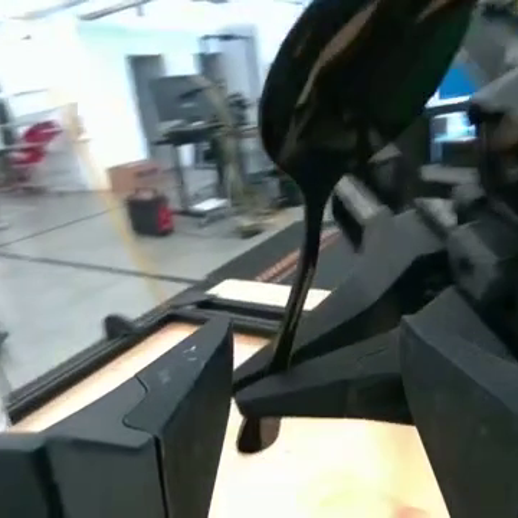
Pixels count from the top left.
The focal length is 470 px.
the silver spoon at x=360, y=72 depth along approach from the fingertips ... 1 inch
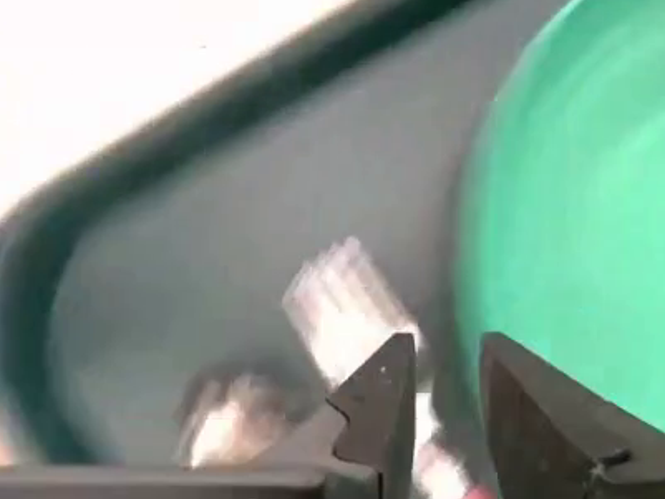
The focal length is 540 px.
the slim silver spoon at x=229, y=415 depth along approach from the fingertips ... 3 inches
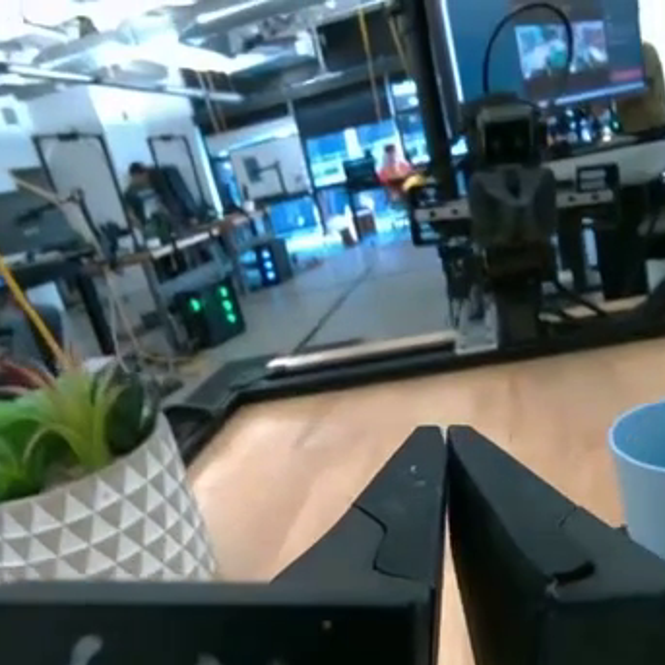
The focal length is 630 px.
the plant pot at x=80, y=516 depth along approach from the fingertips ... 8 inches
